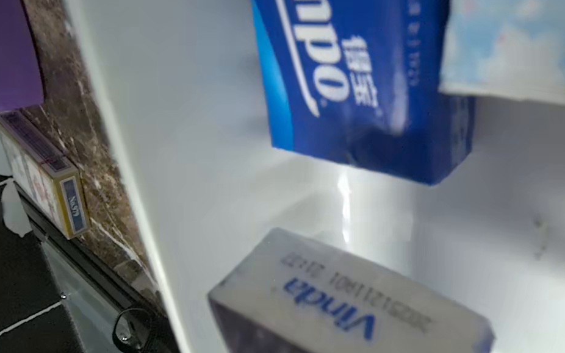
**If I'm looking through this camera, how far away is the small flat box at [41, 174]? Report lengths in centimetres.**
33.1 cm.

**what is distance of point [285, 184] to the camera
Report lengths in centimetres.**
12.6 cm.

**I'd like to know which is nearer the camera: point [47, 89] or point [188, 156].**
Point [188, 156].

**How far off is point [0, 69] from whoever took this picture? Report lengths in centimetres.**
28.6 cm.

